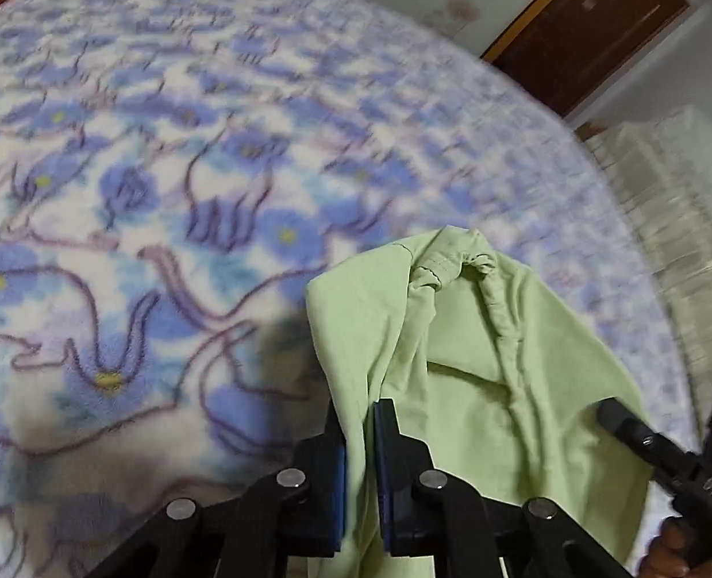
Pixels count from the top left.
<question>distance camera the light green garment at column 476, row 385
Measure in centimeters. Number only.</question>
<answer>16.2</answer>
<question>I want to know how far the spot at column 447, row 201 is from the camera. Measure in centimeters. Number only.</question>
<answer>28.1</answer>
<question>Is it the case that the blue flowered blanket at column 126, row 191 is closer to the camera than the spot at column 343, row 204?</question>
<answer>yep</answer>
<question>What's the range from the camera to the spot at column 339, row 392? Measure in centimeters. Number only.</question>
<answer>10.1</answer>
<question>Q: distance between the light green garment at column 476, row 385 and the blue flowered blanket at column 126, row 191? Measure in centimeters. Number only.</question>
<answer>20.8</answer>
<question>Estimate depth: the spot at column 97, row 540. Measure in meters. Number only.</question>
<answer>0.076</answer>
